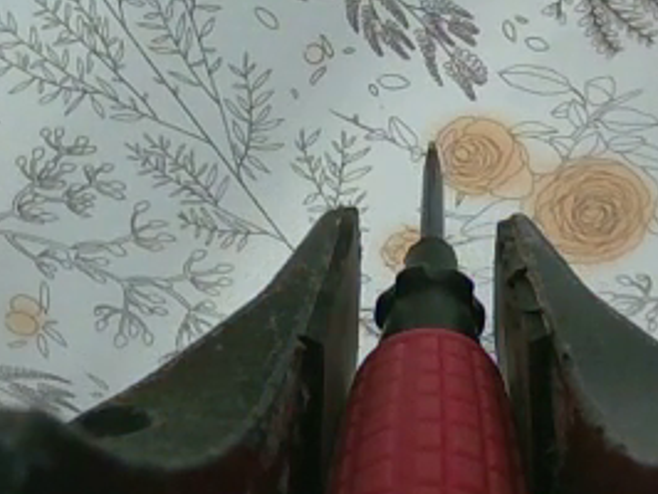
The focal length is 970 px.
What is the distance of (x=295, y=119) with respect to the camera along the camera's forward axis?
0.284m

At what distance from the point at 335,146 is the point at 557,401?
8.28 inches

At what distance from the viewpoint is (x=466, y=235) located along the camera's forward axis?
0.302m

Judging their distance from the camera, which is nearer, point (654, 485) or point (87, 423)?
point (654, 485)

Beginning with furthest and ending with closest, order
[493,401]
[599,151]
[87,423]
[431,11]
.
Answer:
1. [599,151]
2. [431,11]
3. [493,401]
4. [87,423]

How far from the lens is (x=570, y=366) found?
87mm

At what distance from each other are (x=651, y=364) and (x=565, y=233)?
0.708ft

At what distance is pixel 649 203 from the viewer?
28.9cm

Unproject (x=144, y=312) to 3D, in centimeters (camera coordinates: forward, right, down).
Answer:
(33.2, -5.9, 2.0)

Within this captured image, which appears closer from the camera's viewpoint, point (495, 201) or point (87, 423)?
point (87, 423)

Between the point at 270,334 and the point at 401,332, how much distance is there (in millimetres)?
28

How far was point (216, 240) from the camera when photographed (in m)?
0.312

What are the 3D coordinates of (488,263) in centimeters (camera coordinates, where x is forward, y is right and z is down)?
(30.7, 5.1, 0.5)

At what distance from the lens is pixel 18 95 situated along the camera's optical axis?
0.288 meters

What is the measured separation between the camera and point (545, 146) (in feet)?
0.921

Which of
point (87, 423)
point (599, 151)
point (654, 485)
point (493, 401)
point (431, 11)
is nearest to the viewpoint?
point (654, 485)

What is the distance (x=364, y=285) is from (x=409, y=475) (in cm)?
22.1

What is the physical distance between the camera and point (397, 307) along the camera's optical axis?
13.3 centimetres

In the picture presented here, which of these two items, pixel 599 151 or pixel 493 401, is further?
pixel 599 151

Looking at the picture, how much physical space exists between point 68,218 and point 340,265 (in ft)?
0.685

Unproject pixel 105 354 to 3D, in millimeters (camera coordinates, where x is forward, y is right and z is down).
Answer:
(345, -74, 35)

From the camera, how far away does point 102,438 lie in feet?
0.241
